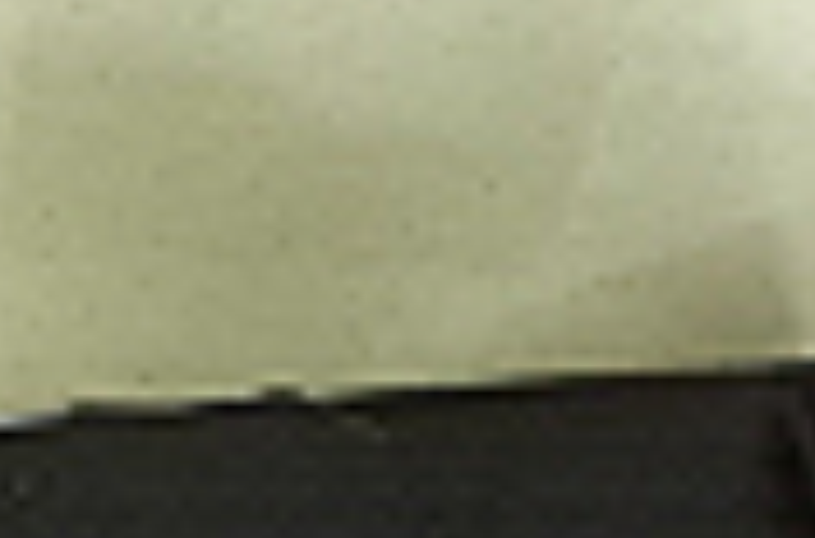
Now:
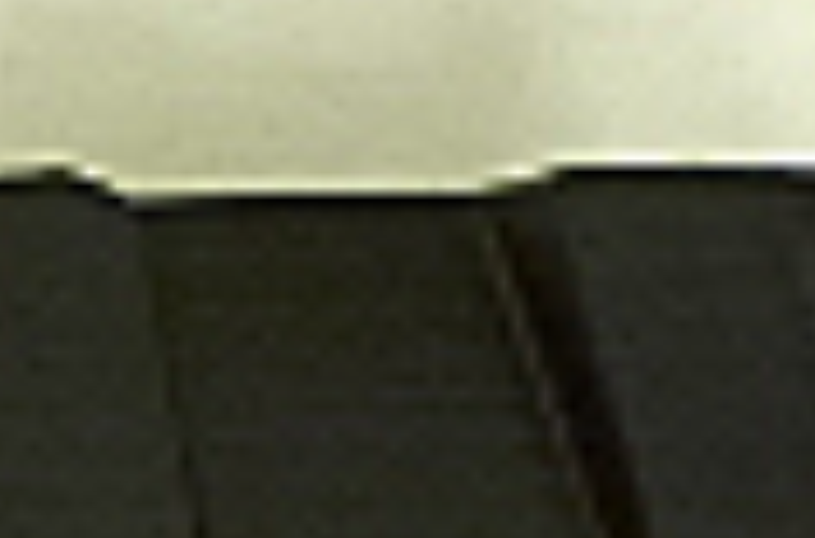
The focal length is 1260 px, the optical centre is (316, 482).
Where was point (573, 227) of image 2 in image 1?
out of view
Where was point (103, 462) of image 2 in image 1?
out of view
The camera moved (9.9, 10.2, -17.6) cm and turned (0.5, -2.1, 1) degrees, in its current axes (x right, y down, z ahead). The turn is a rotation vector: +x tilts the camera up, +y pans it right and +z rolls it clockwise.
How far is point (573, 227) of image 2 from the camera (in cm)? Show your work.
Match in image 1: out of view, so can't triangulate
Depth by eye ≈ 55.2 cm
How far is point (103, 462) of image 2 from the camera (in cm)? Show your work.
Match in image 1: out of view, so can't triangulate
Depth by eye ≈ 44.5 cm
